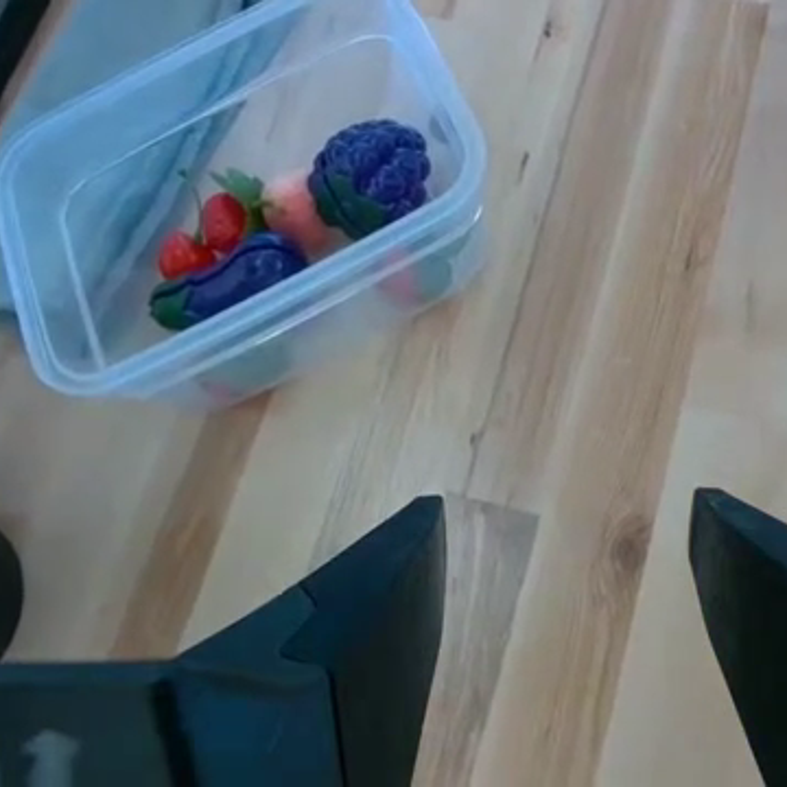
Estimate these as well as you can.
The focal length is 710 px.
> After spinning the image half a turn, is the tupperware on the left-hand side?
no
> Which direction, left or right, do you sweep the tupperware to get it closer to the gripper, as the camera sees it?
right
